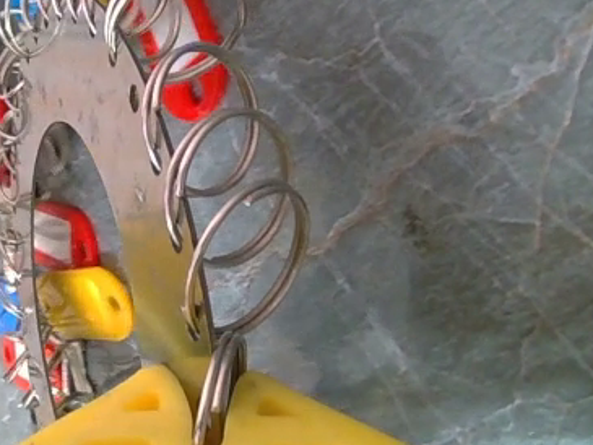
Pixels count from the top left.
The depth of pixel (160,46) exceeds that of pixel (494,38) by 3.1 cm.
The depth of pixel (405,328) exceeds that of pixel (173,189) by 2.2 cm.
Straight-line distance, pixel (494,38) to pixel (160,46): 6.3 cm.
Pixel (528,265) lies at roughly 9.4 cm from the camera.
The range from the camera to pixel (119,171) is 10.1 cm.
